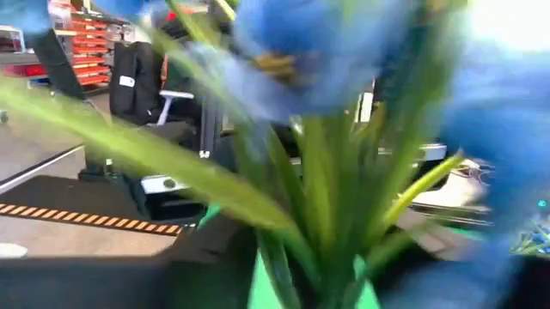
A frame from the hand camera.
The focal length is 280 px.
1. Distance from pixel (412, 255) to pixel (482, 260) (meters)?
About 0.015 m, straight-line.
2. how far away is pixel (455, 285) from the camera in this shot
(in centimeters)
5.2 cm.
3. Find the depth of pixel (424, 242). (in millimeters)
63 mm, roughly.
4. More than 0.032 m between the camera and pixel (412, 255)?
yes
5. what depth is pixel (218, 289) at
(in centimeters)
I'd say 6.0 cm.
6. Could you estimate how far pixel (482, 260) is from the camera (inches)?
The depth is 2.1 in.
